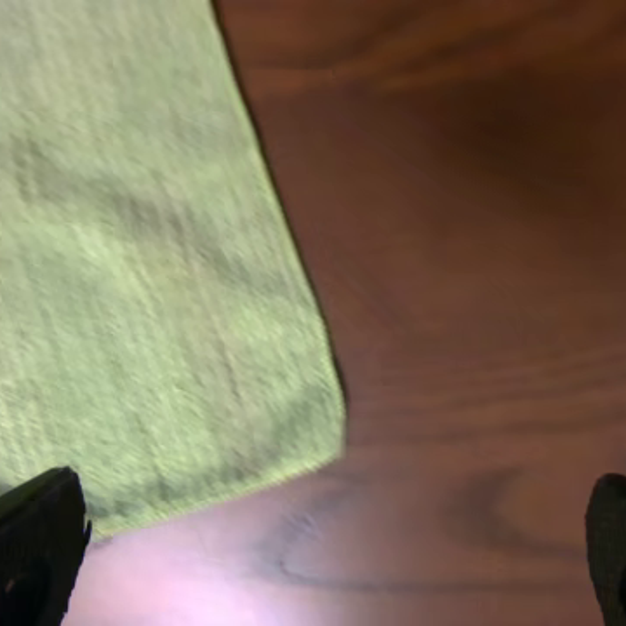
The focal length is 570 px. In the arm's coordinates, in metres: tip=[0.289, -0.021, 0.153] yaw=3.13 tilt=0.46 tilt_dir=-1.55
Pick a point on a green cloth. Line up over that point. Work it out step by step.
Green cloth: pixel (47, 306)
Going straight down, the gripper lands at: (337, 398)
Error right in the image ≈ -0.134 m
Error up in the image ≈ 0.041 m
Image right, in the arm's axes = (cos(yaw), sin(yaw)) = (cos(3.13), sin(3.13)) = (-1.000, 0.012)
Image up, in the arm's axes = (-sin(yaw), cos(yaw)) = (-0.012, -1.000)
Move = error right * image right + error up * image up = -0.134 * (-1.000, 0.012) + 0.041 * (-0.012, -1.000) = (0.134, -0.043) m
Goal = tip + move = (0.289, -0.021) + (0.134, -0.043) = (0.423, -0.064) m
Length of the move = sqrt(0.134^2 + (-0.043)^2) = 0.141 m
Lined up to begin with (within 0.02 m)? 0.141 >= 0.02, so no
